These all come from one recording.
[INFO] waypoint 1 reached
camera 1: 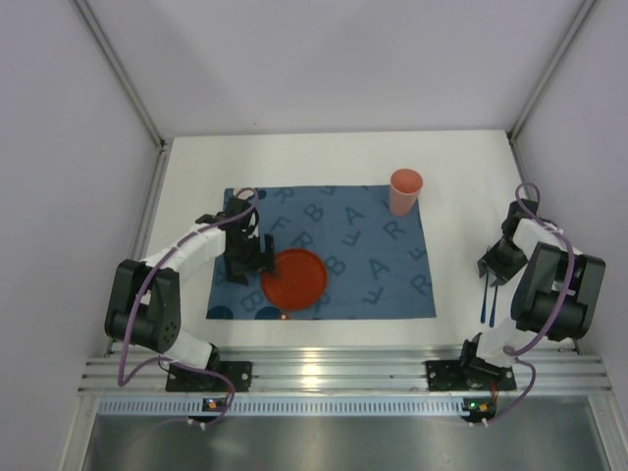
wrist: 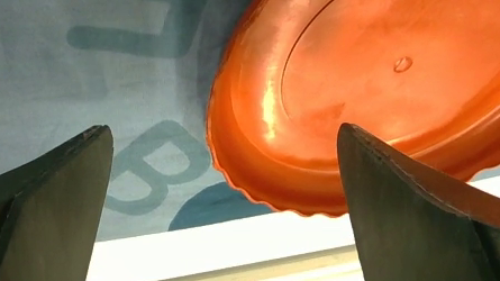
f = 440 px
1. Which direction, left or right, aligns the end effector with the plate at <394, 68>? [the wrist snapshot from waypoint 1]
For the plate at <394, 68>, it's right.
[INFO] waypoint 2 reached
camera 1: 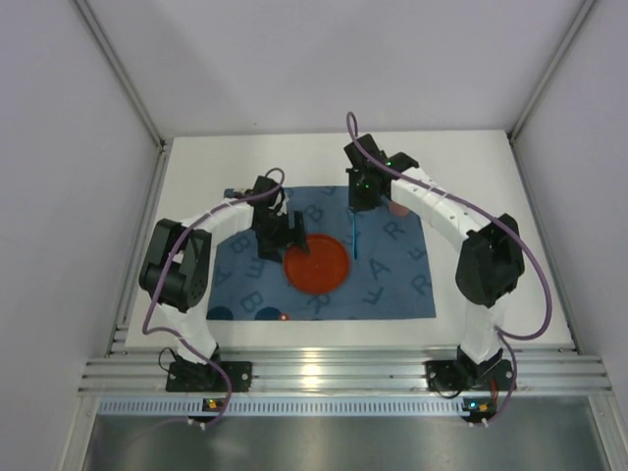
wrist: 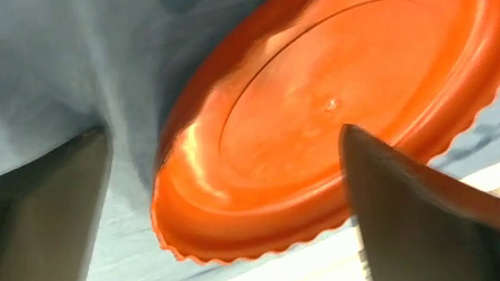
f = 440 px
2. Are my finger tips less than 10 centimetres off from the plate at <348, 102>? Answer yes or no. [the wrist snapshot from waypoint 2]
Yes
